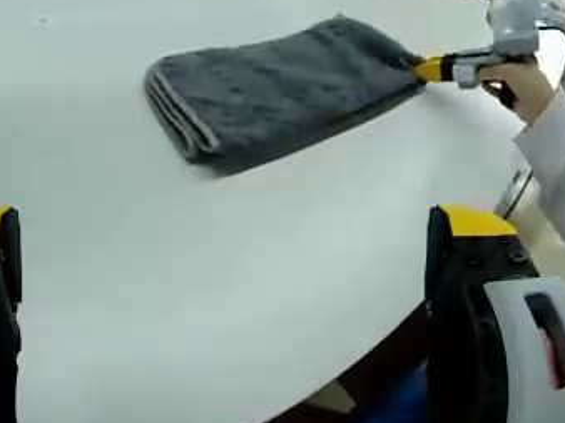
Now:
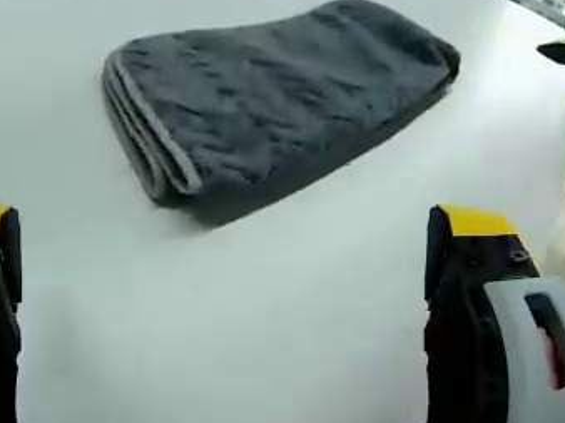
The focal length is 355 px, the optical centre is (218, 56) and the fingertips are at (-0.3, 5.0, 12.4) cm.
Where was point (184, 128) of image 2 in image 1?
[206, 113]
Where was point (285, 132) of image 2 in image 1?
[275, 115]
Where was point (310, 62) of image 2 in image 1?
[299, 69]
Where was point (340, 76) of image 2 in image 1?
[321, 78]
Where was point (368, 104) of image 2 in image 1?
[342, 97]
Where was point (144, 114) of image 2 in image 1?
[179, 105]
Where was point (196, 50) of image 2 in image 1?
[212, 63]
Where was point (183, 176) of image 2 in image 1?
[207, 141]
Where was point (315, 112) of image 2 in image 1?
[300, 103]
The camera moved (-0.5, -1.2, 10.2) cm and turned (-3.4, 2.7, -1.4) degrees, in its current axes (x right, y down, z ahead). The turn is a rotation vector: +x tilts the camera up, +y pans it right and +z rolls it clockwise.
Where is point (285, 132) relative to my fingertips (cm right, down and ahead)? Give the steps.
Same point in image 1: (275, 115)
Lens distortion: small
Without the rotation = (275, 115) rotated by (3.4, -2.7, 1.4) degrees = (256, 94)
Disparity in y = 94 - 132 = -38 px
Pixels from centre = 94 - 56 = 38 px
Depth = (focal length * move down - pixels from centre * move ahead) / disparity = (355 * (-1.2) - 38 * 10.2) / (-38) = (-426 - 387.6) / (-38) = -813.6 / (-38) = 21.4 cm
Right of the camera = (x - centre x) * depth / focal length = (285 - 218) * 21.4 / 355 = 4.0 cm
Down from the camera = (y - centre y) * depth / focal length = (132 - 56) * 21.4 / 355 = 4.6 cm
From the fingertips = (right, down, depth) - fingertips = (4.0, 4.6, 21.4) - (-0.3, 5.0, 12.4) = (4.3, -0.4, 9.0) cm
Between the fingers? no
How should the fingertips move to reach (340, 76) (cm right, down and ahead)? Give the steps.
Same point in image 1: (321, 78)
Lens distortion: small
Without the rotation = (321, 78) rotated by (3.4, -2.7, 1.4) degrees = (303, 59)
Disparity in x = 303 - 340 = -37 px
Pixels from centre = 303 - 218 = 85 px
Depth = (focal length * move right - pixels from centre * move ahead) / disparity = (355 * (-0.5) - 85 * 10.2) / (-37) = (-177.5 - 867) / (-37) = -1044.5 / (-37) = 28.2 cm
Right of the camera ≈ 10.0 cm
Down from the camera ≈ 1.6 cm
From the fingertips = (right, down, depth) - fingertips = (10.0, 1.6, 28.2) - (-0.3, 5.0, 12.4) = (10.3, -3.4, 15.8) cm
Between the fingers? no
